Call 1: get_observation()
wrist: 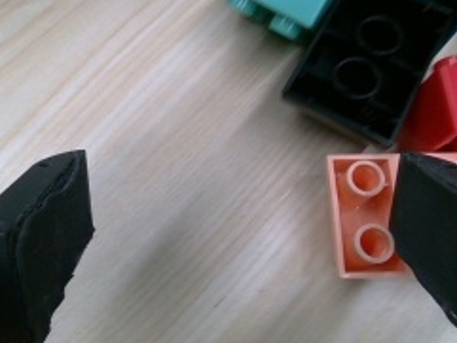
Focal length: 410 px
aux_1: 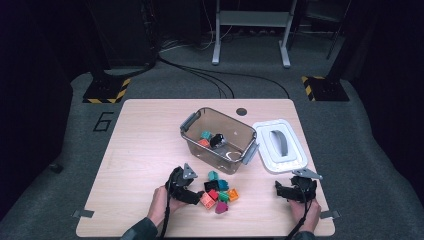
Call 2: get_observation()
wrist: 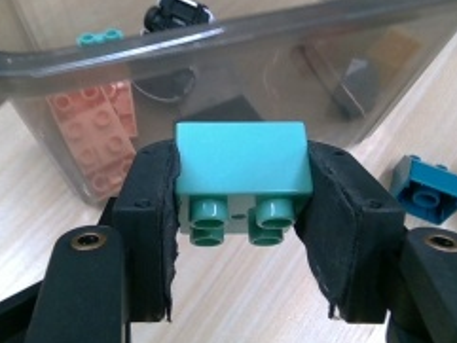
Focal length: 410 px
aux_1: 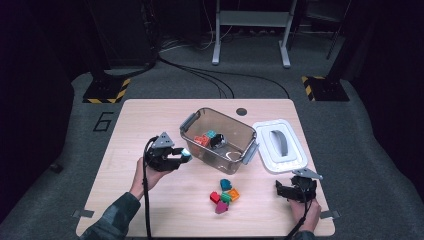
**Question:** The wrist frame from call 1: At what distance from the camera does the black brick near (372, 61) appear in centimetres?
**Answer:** 12.3 cm

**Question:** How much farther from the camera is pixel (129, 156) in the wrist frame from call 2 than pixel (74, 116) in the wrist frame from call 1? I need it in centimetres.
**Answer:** 5.1 cm

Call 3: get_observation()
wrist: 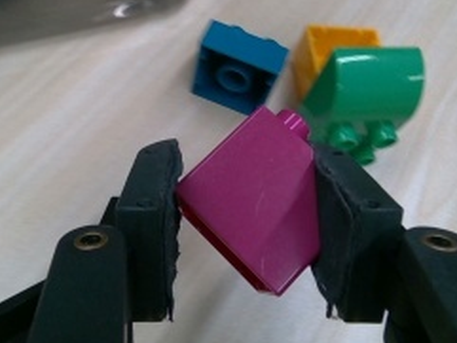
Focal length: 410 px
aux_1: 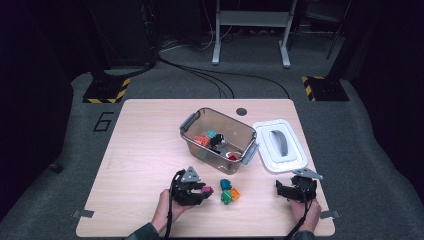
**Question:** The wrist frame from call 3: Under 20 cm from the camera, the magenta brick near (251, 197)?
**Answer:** Yes

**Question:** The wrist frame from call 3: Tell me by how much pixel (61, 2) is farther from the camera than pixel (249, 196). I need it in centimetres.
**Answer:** 8.4 cm

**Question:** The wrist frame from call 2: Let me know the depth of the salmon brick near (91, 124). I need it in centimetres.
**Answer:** 15.9 cm

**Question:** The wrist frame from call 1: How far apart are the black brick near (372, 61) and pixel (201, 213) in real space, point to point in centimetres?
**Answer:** 6.8 cm

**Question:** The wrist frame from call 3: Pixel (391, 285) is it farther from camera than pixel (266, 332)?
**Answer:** No

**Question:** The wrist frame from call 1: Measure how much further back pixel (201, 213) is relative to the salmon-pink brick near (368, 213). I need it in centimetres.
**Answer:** 2.2 cm

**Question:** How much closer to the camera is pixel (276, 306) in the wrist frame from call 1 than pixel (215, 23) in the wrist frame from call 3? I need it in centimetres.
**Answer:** 3.3 cm

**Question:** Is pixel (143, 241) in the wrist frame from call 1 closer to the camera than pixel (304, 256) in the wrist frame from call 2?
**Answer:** Yes

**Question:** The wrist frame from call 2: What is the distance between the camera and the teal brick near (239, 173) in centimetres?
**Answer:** 9.7 cm

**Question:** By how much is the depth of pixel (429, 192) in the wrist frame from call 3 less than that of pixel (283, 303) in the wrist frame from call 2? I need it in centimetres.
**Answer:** 3.9 cm

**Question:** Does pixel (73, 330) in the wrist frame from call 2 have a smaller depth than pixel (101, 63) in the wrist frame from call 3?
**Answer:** Yes

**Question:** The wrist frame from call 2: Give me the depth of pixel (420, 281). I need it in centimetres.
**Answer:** 6.7 cm

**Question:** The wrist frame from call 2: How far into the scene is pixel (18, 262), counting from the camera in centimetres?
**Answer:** 21.3 cm

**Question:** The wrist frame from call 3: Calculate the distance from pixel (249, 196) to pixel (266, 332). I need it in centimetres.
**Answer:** 6.6 cm

